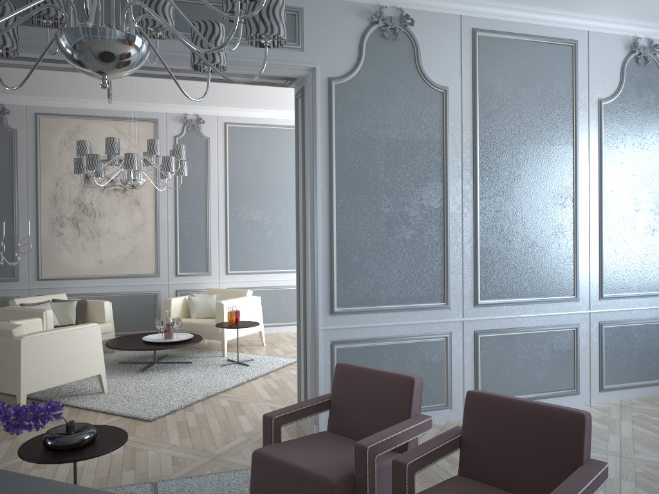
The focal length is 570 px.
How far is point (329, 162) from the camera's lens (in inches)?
136

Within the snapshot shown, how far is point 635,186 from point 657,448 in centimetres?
188

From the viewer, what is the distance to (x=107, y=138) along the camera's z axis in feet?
15.7

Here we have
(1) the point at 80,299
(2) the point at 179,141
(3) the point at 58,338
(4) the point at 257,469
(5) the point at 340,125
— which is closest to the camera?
(4) the point at 257,469

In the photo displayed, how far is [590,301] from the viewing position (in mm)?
4071

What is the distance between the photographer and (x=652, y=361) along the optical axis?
4.25 m

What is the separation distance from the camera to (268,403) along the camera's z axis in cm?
416

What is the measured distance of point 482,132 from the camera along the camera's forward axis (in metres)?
3.79

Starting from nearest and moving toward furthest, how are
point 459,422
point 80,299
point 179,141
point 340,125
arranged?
1. point 340,125
2. point 459,422
3. point 80,299
4. point 179,141

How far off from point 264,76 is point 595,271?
2.68 meters

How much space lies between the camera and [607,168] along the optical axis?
411 centimetres

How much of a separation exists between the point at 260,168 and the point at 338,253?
377cm

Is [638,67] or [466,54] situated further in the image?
[638,67]

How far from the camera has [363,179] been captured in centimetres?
353

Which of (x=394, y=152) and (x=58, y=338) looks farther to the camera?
(x=58, y=338)

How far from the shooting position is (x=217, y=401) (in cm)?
423

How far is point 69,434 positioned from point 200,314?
154 inches

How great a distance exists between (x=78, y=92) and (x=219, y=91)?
1.48 meters

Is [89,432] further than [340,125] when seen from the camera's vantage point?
No

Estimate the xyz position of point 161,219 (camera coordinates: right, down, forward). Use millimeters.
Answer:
(-1964, -203, 6658)

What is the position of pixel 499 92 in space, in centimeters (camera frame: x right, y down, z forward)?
(114, -97, 383)

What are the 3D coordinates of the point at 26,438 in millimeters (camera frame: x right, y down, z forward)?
(-1853, 1233, 3492)

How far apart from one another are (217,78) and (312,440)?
2.18m
